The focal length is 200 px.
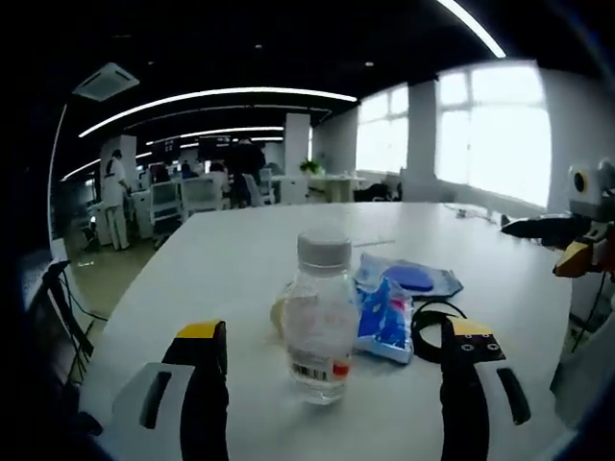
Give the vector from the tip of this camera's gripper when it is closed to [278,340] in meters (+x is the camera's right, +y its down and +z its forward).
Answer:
(-0.064, 0.090, 0.119)

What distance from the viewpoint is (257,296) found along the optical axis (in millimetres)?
333

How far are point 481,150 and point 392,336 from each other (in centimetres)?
268.7

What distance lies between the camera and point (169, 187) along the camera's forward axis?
2.075 metres

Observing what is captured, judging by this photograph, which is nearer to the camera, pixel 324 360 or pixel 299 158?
pixel 324 360

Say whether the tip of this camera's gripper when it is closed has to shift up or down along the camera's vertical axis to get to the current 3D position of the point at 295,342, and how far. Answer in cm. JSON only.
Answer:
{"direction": "down", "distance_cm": 2.0}

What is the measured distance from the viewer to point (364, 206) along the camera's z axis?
3.528 feet

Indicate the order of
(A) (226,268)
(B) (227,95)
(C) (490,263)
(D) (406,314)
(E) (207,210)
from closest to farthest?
(D) (406,314)
(A) (226,268)
(C) (490,263)
(E) (207,210)
(B) (227,95)

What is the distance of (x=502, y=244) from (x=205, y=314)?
0.978 metres

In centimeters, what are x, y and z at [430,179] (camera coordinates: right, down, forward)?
(91.0, -50.6, 161.2)

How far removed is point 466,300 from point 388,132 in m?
3.805

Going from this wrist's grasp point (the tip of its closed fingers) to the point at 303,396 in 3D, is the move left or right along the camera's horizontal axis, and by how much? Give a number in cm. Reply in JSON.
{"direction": "left", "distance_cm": 2.3}

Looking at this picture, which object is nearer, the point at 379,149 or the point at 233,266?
the point at 233,266

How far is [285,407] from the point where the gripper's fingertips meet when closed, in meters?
0.133

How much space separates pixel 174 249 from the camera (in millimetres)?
482

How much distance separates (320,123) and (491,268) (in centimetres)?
672.5

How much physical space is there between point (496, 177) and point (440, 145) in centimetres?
97.5

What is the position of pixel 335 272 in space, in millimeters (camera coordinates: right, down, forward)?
(4, 20, 113)

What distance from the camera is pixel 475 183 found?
6.621 feet

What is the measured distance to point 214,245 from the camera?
52.8 centimetres

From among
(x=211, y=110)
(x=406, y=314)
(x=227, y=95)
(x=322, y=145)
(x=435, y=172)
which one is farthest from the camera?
(x=322, y=145)

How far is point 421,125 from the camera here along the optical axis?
2.594 metres

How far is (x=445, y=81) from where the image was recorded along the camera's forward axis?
1958 millimetres

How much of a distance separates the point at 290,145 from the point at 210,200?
3.727 m

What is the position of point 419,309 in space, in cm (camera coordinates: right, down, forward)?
(13.8, 11.2, 27.2)

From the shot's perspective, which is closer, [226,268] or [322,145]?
[226,268]

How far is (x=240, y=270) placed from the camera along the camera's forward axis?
41.3cm
